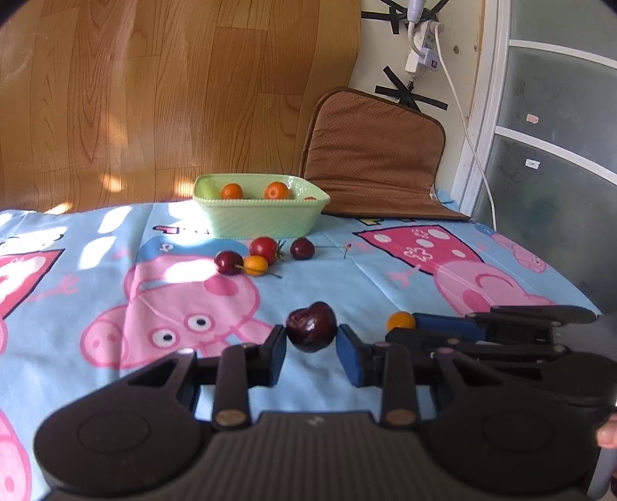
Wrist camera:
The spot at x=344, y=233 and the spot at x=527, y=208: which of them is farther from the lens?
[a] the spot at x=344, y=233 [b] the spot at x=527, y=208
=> b
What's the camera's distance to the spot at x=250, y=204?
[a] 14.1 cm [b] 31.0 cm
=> b
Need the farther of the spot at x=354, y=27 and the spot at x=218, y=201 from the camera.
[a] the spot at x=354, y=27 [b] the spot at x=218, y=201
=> a
